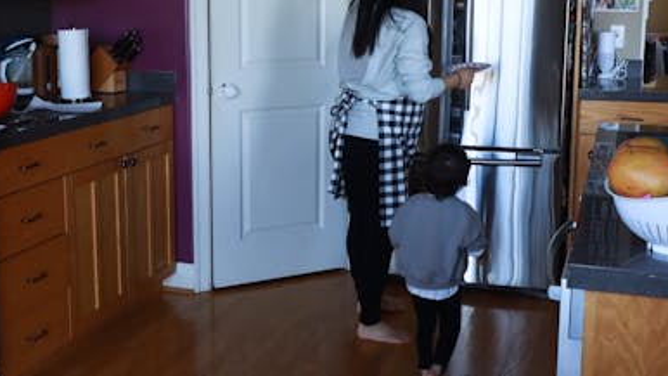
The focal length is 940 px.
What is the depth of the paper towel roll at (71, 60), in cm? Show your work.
Opposite edges: (72, 28), (74, 101)
Real span ~ 28.0 cm
Span in the image = sqrt((74 - 72)**2 + (101 - 28)**2) = 73 px
Distance from the camera = focal length * real span / span in the image = 940 * 28.0 / 73 = 360.5 cm
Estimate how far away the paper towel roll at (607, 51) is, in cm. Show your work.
Opposite edges: (607, 31), (605, 75)
Real span ~ 19.4 cm
Span in the image = sqrt((607 - 605)**2 + (75 - 31)**2) = 44 px
Distance from the camera = focal length * real span / span in the image = 940 * 19.4 / 44 = 414.5 cm
